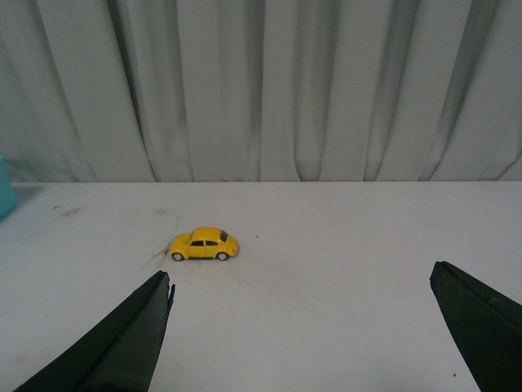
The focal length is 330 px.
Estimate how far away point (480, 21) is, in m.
0.52
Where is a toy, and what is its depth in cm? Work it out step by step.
Location: (207, 242)
Edges: (171, 244), (237, 243)
Span in the image = √((237 − 171)² + (244 − 243)²) = 66 px
Actual span ≈ 9.7 cm
Depth = focal length × actual span ÷ span in the image = 330 × 9.7 ÷ 66 = 48.5 cm
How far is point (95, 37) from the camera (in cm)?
51.6
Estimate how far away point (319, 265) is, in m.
0.48
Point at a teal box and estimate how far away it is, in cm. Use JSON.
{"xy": [8, 203], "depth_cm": 59.3}
